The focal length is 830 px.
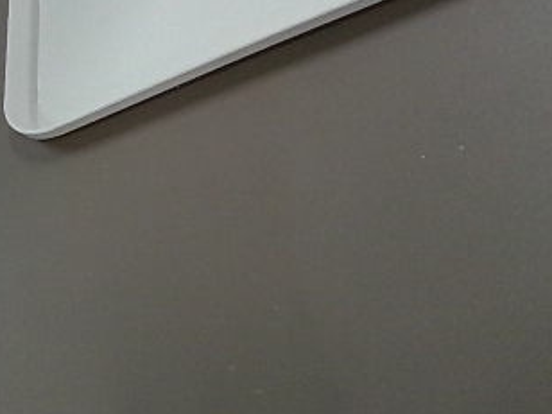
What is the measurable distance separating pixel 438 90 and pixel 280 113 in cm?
7.4

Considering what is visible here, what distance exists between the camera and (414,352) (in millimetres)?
317

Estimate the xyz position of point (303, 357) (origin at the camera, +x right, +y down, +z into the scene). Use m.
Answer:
(0.010, 0.059, 0.331)

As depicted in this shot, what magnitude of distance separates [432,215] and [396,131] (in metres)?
0.046

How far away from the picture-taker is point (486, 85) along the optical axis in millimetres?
363

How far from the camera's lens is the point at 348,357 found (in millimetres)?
325

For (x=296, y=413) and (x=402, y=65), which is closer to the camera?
(x=296, y=413)

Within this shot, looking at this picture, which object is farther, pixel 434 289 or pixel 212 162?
pixel 212 162

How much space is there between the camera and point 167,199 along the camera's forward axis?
396 millimetres

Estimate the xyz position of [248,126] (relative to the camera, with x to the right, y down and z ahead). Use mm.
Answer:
(-13, -39, 400)

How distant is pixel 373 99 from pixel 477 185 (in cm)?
6.7

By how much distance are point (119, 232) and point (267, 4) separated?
144 millimetres

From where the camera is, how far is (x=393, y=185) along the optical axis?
14.00 inches

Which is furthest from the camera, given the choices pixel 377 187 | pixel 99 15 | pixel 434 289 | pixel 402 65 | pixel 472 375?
pixel 99 15

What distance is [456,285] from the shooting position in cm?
32.4

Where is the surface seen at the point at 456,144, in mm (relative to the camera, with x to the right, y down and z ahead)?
(74, -26, 355)

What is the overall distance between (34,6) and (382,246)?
29.9 cm

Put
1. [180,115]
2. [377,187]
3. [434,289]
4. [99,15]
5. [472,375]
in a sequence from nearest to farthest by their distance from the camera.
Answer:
1. [472,375]
2. [434,289]
3. [377,187]
4. [180,115]
5. [99,15]

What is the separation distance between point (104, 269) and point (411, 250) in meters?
0.144

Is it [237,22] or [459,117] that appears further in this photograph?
[237,22]

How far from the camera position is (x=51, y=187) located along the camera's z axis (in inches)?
16.92

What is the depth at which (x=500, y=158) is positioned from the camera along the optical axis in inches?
13.53

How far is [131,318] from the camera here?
1.212 feet
